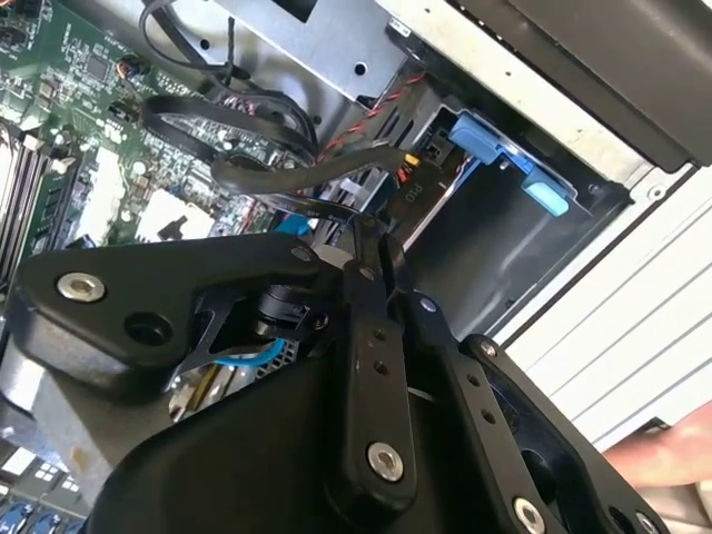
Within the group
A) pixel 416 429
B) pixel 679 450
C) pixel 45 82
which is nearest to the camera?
pixel 416 429

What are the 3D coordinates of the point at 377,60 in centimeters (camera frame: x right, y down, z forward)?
(1.0, -8.7, 18.7)

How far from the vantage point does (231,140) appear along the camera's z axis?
0.287m

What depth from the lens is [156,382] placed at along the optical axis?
69mm

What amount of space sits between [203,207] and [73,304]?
0.837 feet

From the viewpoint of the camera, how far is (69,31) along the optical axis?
265 millimetres

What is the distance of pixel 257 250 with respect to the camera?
0.345 ft

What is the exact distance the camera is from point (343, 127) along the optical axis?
0.287m

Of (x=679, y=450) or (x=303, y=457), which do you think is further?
(x=679, y=450)

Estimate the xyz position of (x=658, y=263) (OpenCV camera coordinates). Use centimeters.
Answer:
(22.7, -0.1, 32.6)

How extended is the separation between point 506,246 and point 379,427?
0.494 ft

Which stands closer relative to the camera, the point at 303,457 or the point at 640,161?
the point at 303,457

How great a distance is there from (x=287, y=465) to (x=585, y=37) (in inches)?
5.02

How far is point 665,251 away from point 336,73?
281mm

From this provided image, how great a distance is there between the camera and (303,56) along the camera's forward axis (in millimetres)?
189

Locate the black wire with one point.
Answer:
[279, 172]

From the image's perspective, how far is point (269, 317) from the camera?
107 mm

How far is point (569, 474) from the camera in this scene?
3.47 inches
